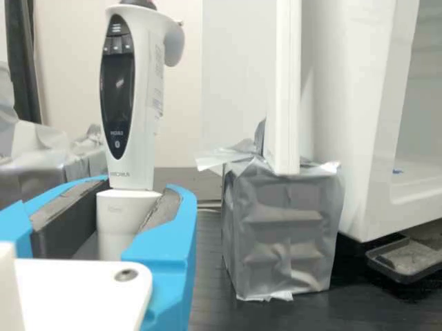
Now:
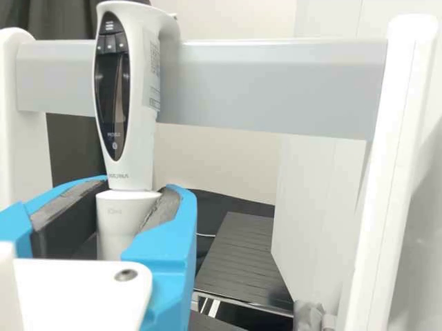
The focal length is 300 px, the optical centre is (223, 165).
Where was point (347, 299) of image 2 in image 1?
[273, 11]
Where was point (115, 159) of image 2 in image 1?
moved
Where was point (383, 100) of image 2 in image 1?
out of view
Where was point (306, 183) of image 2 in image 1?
[227, 63]
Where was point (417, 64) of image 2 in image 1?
out of view
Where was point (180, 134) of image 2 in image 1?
[87, 126]
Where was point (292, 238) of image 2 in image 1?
[219, 125]
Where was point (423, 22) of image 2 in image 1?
out of view
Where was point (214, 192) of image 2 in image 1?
hidden
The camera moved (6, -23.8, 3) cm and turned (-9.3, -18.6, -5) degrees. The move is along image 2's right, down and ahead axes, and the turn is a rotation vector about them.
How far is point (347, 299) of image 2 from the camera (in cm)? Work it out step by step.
Match in image 1: (273, 11)
Lens distortion: small
Without the rotation = (273, 11) rotated by (9.3, 18.6, 5) degrees = (416, -73)
Parallax in y = -73 − 299 = -372 px
Pixels from centre = -73 − 165 = -238 px
Depth = (focal length × move down − pixels from centre × move ahead) ÷ parallax = (300 × (-23.8) − (-238) × 3) ÷ (-372) = (-7140 − (-714)) ÷ (-372) = -6426 ÷ (-372) = 17.3 cm
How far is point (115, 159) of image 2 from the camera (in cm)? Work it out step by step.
Match in image 1: it moved, so can't triangulate
Depth by eye ≈ 12.4 cm
